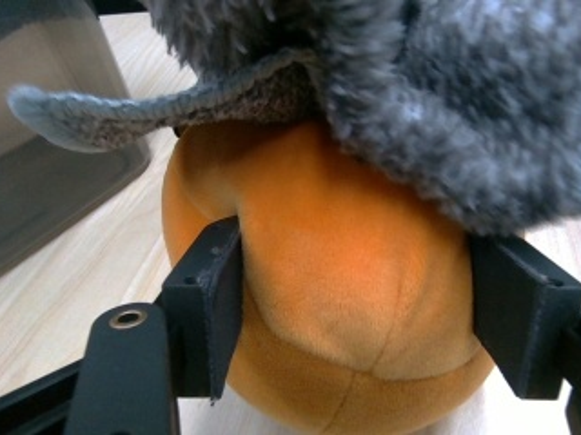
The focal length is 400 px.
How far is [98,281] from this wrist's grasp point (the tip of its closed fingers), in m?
0.157

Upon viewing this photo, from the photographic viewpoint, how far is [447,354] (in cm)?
8.3

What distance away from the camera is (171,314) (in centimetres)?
7.0

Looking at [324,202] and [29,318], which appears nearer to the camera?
[324,202]

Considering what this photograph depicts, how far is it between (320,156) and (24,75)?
0.577 feet

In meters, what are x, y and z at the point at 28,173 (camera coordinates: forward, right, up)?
(0.213, -0.135, 0.023)

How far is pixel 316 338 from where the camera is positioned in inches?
3.02

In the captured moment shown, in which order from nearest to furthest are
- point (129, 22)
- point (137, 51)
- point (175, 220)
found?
1. point (175, 220)
2. point (137, 51)
3. point (129, 22)

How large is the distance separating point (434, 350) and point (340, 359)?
21 millimetres

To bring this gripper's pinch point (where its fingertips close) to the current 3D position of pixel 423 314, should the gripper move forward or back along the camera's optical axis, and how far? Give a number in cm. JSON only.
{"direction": "back", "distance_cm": 3.5}

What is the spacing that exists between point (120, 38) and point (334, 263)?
18.23 inches

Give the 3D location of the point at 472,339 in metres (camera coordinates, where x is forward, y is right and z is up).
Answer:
(0.088, 0.042, -0.028)

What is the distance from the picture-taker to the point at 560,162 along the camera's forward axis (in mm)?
81

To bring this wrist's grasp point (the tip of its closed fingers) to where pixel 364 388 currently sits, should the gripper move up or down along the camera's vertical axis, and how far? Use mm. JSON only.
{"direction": "down", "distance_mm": 28}

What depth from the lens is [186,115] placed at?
76 mm

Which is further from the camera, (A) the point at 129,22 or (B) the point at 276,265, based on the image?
(A) the point at 129,22

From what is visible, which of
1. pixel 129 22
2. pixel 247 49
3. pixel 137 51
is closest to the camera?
pixel 247 49

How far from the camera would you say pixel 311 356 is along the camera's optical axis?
7.9cm

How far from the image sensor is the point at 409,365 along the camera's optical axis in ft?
0.260

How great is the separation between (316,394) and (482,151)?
6.4cm

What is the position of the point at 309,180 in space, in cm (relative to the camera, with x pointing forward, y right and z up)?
(8.3, 0.4, 0.8)

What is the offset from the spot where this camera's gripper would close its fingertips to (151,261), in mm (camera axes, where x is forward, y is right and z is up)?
(104, -92, -16)

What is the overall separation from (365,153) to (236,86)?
0.089 ft

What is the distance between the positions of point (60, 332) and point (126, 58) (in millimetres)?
305

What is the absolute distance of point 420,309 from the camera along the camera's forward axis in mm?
78

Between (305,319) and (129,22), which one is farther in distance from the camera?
(129,22)

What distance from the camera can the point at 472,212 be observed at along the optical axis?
7.5 cm
